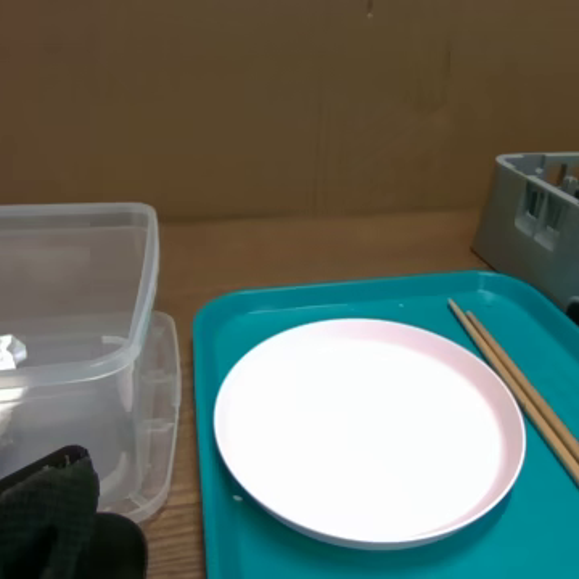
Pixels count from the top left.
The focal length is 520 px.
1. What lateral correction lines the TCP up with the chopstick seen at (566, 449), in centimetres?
right by 13.6 cm
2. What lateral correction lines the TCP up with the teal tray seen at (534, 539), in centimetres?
right by 9.8 cm
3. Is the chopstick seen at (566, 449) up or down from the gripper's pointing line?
down
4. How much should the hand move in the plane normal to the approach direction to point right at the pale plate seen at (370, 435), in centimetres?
right by 1.4 cm, then down by 15.0 cm
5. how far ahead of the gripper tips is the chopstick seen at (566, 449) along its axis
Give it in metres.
0.177 m
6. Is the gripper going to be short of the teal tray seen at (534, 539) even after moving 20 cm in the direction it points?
no
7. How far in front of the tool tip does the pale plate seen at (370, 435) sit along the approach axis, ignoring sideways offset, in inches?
7.1 in
